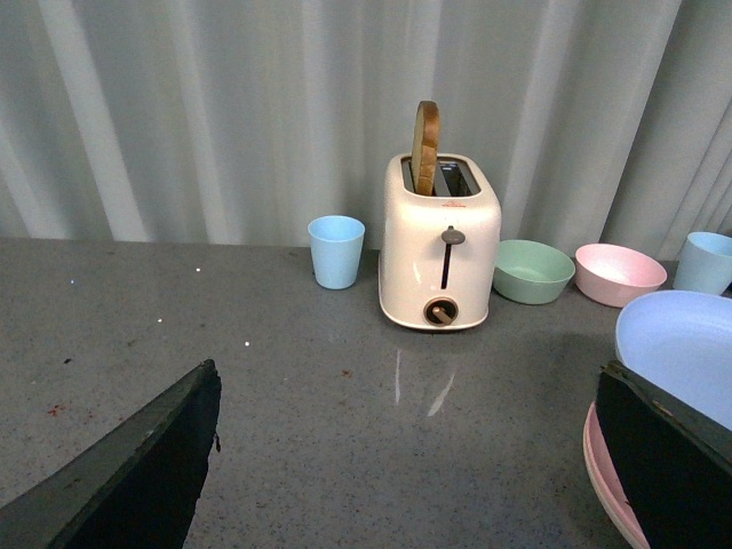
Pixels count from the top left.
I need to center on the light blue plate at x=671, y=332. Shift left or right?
right

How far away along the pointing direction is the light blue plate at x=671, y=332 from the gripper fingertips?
approx. 24.3 cm

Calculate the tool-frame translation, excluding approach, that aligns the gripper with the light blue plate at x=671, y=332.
26.0 cm to the right / 16.8 cm down

